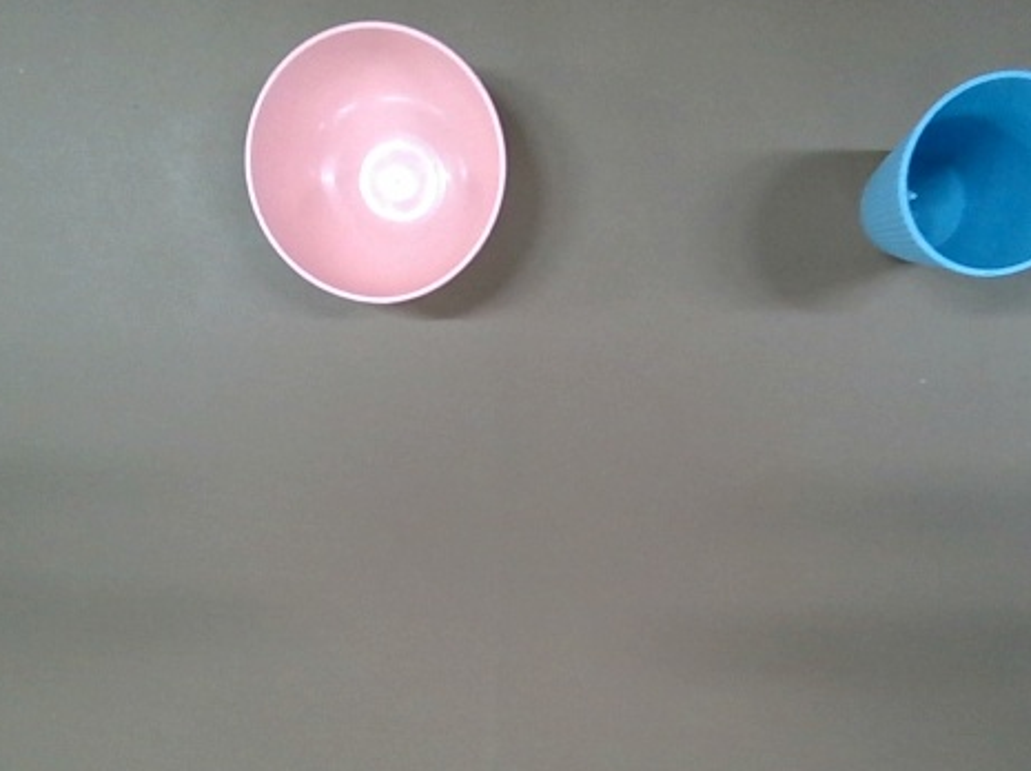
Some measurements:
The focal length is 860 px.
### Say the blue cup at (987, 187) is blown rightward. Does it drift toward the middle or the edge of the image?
the edge

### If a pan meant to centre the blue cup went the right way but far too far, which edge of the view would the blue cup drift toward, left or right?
left

